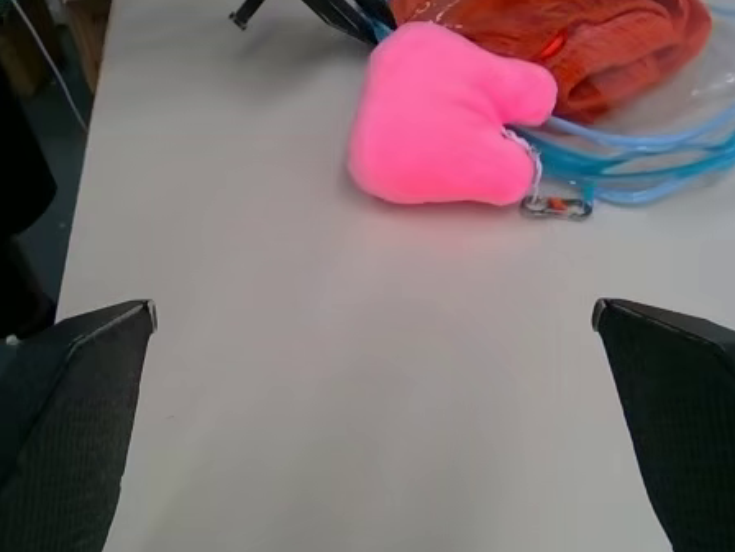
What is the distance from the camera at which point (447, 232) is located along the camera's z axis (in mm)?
325

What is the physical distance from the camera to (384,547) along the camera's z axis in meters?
0.224

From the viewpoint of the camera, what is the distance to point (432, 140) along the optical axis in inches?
11.81

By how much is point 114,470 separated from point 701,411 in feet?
0.237

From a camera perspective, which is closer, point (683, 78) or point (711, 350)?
point (711, 350)

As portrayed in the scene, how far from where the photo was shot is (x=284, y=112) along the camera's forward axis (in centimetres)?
40.4

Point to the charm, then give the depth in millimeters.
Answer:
[448, 119], 299 millimeters

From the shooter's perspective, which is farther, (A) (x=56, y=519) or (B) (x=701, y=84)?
(B) (x=701, y=84)

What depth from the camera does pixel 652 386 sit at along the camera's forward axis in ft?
0.295

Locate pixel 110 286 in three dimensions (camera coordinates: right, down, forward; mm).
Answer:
(-129, 5, 317)

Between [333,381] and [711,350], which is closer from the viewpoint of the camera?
[711,350]

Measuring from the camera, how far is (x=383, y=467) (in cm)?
24.4

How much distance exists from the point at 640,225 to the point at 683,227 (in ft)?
0.063

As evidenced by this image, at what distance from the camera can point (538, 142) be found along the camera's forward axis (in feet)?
1.062

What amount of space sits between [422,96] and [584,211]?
100mm

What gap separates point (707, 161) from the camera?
13.02 inches

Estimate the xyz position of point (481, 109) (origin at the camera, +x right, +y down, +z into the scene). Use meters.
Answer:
(0.052, -0.077, 0.302)

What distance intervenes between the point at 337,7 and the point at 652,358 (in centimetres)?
35.0
